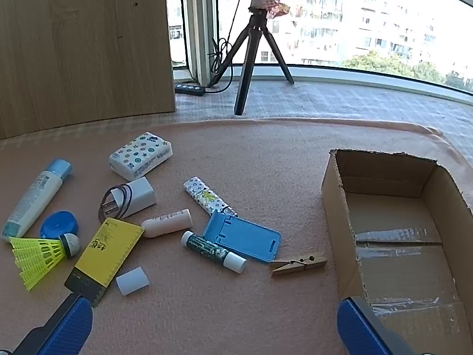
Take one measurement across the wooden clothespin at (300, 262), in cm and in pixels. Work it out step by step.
Real span: about 5.8 cm
Endpoints: (270, 268), (326, 258)
Apparent span = sqrt((326 - 270)^2 + (268 - 258)^2) = 57 px
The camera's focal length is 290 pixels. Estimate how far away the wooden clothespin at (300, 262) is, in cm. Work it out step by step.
Distance = focal length * real span / apparent span = 290 * 5.8 / 57 = 29.5 cm
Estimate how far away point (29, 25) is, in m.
0.37
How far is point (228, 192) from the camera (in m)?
0.36
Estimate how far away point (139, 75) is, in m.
0.46
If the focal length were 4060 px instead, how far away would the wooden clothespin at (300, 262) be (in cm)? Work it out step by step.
Distance = focal length * real span / apparent span = 4060 * 5.8 / 57 = 413.1 cm
